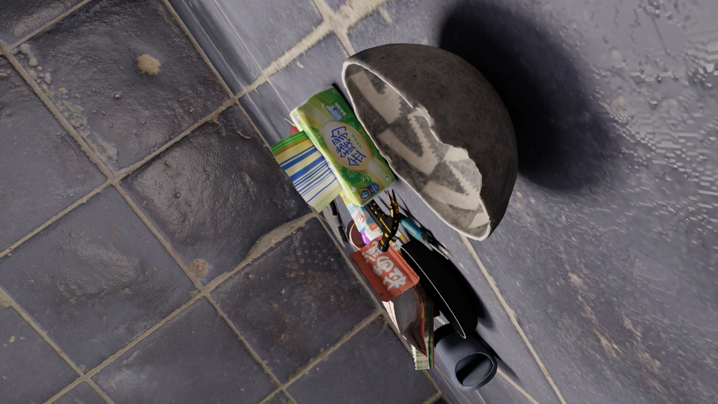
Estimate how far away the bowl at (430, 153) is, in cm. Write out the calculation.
Edges: (360, 51), (490, 235)
Actual size across the line of sight ~ 18.2 cm
Size in pixels = sqrt((490 - 360)**2 + (235 - 51)**2) = 225 px
Focal length ~ 510 px
Depth = focal length * actual size / size in pixels = 510 * 18.2 / 225 = 41.3 cm
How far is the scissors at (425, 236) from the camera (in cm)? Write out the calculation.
Edges: (400, 217), (450, 257)
Actual size across the line of sight ~ 11.3 cm
Size in pixels = sqrt((450 - 400)**2 + (257 - 217)**2) = 64 px
Depth = focal length * actual size / size in pixels = 510 * 11.3 / 64 = 90.0 cm
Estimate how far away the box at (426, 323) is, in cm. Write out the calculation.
Edges: (419, 284), (418, 370)
Actual size across the line of sight ~ 19.0 cm
Size in pixels = sqrt((419 - 418)**2 + (370 - 284)**2) = 86 px
Depth = focal length * actual size / size in pixels = 510 * 19.0 / 86 = 112.7 cm
